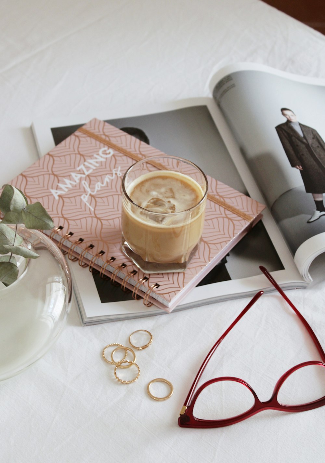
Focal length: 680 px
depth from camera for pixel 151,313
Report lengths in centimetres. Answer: 61.1
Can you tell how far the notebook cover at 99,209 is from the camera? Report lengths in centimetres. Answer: 67.5
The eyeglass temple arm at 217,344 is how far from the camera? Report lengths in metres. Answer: 0.591
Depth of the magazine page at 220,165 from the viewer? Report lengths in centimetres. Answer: 75.6
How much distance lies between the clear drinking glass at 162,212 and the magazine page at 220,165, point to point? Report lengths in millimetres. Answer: 192
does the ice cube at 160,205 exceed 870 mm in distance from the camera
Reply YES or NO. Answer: NO
